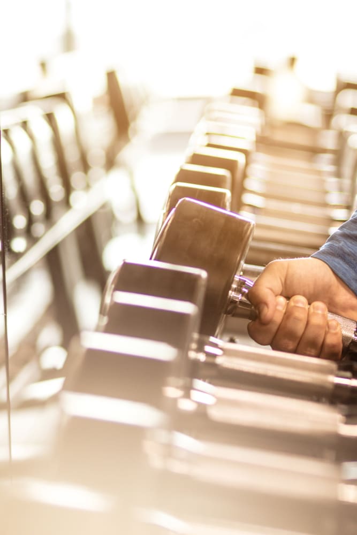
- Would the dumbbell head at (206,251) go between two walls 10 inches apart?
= yes
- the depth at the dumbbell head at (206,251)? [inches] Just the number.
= 42.8
